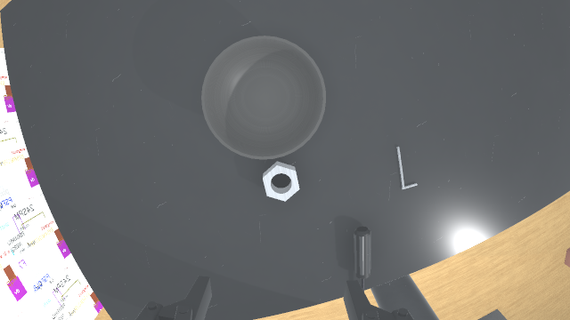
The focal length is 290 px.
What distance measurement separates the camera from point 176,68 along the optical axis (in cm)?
32.1

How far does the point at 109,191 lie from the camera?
353 millimetres

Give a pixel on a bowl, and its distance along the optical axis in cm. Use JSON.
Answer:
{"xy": [264, 97], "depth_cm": 32.8}

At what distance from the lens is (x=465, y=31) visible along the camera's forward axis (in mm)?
316

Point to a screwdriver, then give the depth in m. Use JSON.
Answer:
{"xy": [362, 253], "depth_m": 0.356}

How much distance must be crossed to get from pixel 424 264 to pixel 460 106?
23.6 cm

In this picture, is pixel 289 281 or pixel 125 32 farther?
pixel 289 281

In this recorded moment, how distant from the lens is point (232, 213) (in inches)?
14.29

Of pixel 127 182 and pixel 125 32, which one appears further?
pixel 127 182

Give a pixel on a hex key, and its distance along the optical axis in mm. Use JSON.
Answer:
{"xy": [401, 172], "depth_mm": 353}

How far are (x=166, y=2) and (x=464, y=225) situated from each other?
510mm

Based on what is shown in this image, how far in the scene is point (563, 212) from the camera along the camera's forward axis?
1095 millimetres

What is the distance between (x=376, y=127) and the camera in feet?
1.125

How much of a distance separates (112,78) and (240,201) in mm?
229

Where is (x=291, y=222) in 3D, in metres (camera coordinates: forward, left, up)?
(0.367, -0.008, -0.080)

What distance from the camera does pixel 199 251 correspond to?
1.229 feet

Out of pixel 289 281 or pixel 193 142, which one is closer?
pixel 193 142

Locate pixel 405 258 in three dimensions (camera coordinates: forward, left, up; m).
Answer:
(0.386, -0.175, -0.142)

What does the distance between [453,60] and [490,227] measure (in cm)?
26.5

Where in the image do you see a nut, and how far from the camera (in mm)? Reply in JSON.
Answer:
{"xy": [278, 191], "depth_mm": 343}

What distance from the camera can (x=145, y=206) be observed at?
359 millimetres
